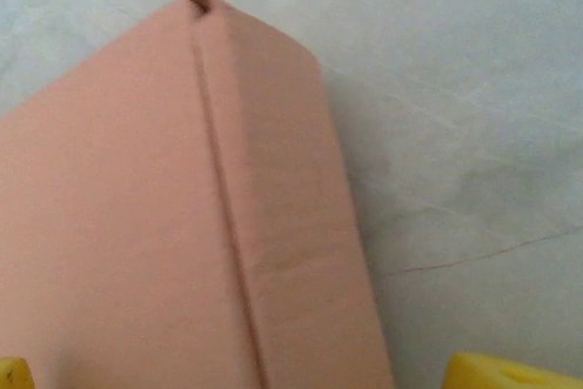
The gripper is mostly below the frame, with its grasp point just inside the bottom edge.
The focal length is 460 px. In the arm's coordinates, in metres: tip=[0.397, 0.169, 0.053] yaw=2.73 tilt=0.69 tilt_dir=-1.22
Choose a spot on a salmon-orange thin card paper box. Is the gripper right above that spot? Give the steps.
Salmon-orange thin card paper box: pixel (145, 234)
Spot straight below the gripper: (236, 380)
Gap right in the picture: about -0.011 m
Gap up in the picture: about 0.030 m
Picture right, in the arm's axes = (cos(yaw), sin(yaw)) = (cos(2.73), sin(2.73)) = (-0.916, 0.400)
Picture up, in the arm's axes = (-sin(yaw), cos(yaw)) = (-0.400, -0.916)
Move = gap right * picture right + gap up * picture up = -0.011 * (-0.916, 0.400) + 0.030 * (-0.400, -0.916) = (-0.002, -0.032) m
Goal = tip + move = (0.397, 0.169) + (-0.002, -0.032) = (0.395, 0.137) m
Distance to move = sqrt((-0.002)^2 + (-0.032)^2) = 0.032 m
Lined up (within 0.02 m)? 0.032 >= 0.02, so no
